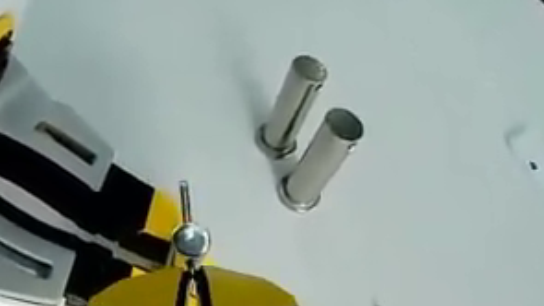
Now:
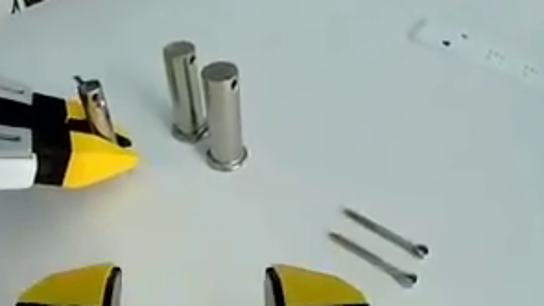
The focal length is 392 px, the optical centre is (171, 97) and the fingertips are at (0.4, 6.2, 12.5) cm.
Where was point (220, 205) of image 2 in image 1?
[271, 244]
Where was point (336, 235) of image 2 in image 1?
out of view
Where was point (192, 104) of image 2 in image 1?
[293, 123]
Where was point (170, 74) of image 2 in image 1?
[289, 85]
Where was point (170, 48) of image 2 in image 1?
[302, 63]
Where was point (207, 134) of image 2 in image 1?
[292, 161]
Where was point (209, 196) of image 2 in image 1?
[270, 226]
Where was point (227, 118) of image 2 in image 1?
[324, 168]
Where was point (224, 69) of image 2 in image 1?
[351, 124]
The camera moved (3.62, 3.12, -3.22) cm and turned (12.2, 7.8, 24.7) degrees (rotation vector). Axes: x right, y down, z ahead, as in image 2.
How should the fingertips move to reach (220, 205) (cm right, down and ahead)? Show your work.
Same point in image 1: (271, 244)
Lens distortion: noticeable, but triangulation still works here
Corrected for the turn = (271, 244) rotated by (-12.2, -7.8, -24.7) degrees = (297, 289)
Disparity in y = 289 - 205 = 84 px
Pixels from centre = 289 - 97 = 192 px
Depth = (focal length * move down - pixels from centre * move ahead) / disparity = (392 * 3.12 - 192 * (-3.22)) / 84 = (1223.04 - (-618.24)) / 84 = 1841.28 / 84 = 21.9 cm
Right of the camera ~ 2.8 cm
Down from the camera ~ 6.3 cm
Offset = (right, down, depth) - fingertips = (2.8, 6.3, 21.9) - (0.4, 6.2, 12.5) = (2.4, 0.1, 9.4) cm
Would the fingertips close on that exact spot? no
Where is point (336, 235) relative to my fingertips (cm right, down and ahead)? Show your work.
Same point in image 1: out of view, so can't triangulate
Estimated depth ~ 18.0 cm
Right of the camera ~ 8.5 cm
Down from the camera ~ 7.1 cm
Offset = (right, down, depth) - fingertips = (8.5, 7.1, 18.0) - (0.4, 6.2, 12.5) = (8.1, 0.9, 5.5) cm
Would the fingertips close on that exact spot? no
